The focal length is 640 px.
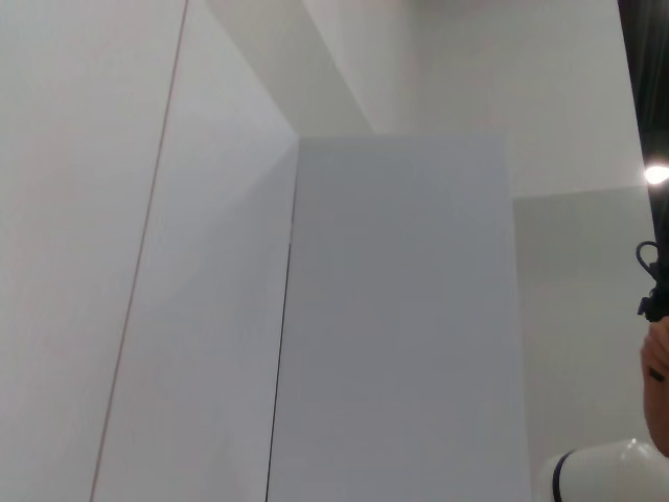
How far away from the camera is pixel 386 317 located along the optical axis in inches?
41.72

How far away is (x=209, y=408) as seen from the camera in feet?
2.752

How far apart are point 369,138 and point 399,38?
1.323 meters

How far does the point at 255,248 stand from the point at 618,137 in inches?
64.39

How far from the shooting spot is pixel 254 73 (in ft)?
3.541

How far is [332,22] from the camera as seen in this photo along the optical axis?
1656 millimetres

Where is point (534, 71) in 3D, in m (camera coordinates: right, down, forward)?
(0.776, -0.683, 2.405)

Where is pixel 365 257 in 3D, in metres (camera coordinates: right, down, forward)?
(0.067, 0.007, 1.115)

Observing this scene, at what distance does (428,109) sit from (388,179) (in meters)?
1.450

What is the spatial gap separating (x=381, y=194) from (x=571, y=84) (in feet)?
4.872

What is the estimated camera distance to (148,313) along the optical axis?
28.78 inches

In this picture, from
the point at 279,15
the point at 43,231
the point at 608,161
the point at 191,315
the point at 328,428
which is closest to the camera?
the point at 43,231

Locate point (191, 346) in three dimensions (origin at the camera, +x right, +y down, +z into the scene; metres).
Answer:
(-0.172, 0.118, 0.810)

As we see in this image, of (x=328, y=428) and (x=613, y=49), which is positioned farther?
(x=613, y=49)

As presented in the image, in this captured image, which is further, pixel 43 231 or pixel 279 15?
pixel 279 15

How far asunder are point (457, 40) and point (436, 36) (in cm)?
9.4

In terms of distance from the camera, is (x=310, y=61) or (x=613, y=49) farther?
(x=613, y=49)

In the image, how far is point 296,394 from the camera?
3.397 feet

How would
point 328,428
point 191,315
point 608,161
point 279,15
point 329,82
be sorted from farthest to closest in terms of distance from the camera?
1. point 608,161
2. point 329,82
3. point 279,15
4. point 328,428
5. point 191,315

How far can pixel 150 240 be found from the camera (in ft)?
2.452

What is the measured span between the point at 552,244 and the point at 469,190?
112.3 centimetres

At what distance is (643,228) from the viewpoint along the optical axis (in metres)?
2.029

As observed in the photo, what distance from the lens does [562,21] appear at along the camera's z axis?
243.9 centimetres
